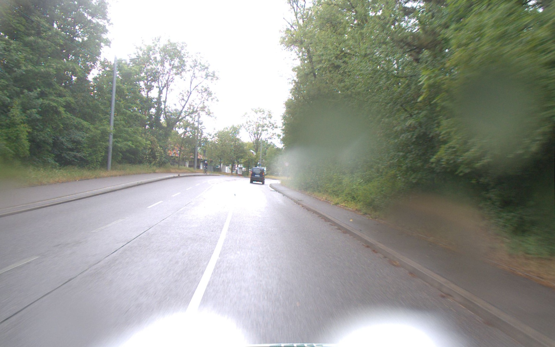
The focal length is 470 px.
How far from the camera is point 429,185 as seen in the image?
497 inches

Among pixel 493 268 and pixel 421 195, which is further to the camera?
pixel 421 195

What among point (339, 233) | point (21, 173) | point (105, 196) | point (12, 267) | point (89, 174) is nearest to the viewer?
point (12, 267)

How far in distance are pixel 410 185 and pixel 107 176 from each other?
24638 millimetres

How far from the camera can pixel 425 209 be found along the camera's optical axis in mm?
12961

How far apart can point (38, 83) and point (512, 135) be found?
2613cm

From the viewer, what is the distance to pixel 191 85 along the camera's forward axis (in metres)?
62.9

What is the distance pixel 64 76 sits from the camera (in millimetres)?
33569

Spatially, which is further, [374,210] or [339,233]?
[374,210]

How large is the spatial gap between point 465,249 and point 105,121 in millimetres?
30538

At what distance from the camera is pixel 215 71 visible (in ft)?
204

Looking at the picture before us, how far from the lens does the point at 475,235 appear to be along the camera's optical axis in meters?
8.94

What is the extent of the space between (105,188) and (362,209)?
43.3 feet

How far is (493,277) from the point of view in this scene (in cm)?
639

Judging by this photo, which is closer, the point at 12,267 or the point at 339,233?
the point at 12,267

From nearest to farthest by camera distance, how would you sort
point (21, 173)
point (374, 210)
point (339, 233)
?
1. point (339, 233)
2. point (374, 210)
3. point (21, 173)

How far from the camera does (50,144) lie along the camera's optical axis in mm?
29995

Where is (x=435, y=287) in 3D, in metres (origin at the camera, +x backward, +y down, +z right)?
(-6.28, 1.50, 2.07)

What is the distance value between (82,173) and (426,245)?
79.5ft

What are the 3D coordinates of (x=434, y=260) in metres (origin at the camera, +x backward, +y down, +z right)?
(-7.65, 1.40, 2.51)

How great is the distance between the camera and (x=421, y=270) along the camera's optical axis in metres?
7.06

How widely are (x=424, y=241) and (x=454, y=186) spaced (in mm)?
2303

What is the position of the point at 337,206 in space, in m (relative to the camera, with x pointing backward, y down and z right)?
(-19.10, 1.37, 2.27)
